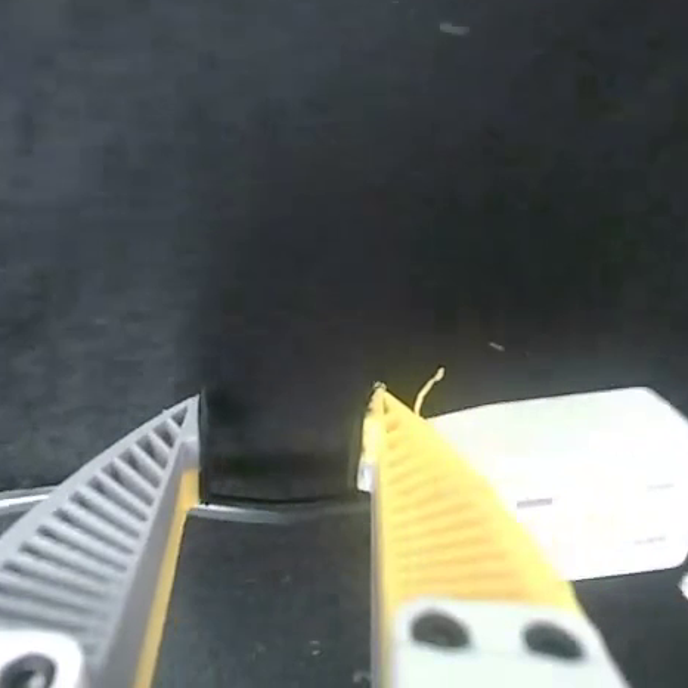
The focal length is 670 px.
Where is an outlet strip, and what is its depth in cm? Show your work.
Position in the image: (573, 474)
Edge pixels: (566, 396), (587, 578)
Apparent size = √((587 - 566)² + (578 - 396)²) = 183 px
True size ≈ 3.1 cm
Distance = focal length · true size / apparent size = 670 · 3.1 / 183 = 11.3 cm
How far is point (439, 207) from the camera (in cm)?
11.0
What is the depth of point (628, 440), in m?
0.109
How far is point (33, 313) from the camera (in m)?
0.115
